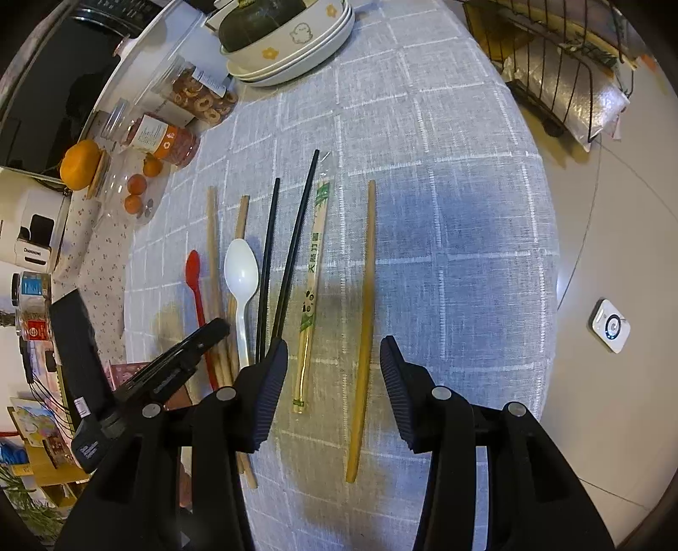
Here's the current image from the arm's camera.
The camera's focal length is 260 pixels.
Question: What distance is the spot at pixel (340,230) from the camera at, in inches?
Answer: Close to 7.6 inches.

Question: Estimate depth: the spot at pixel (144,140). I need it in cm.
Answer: 23.2 centimetres or so.

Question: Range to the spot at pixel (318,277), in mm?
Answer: Depth: 197 millimetres.

